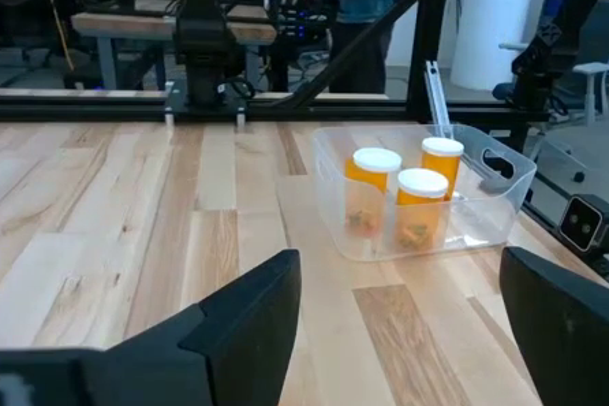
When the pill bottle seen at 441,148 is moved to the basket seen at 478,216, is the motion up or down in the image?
down

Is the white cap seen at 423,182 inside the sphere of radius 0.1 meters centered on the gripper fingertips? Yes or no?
no

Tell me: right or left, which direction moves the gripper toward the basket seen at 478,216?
right

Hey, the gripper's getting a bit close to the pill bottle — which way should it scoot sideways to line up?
right

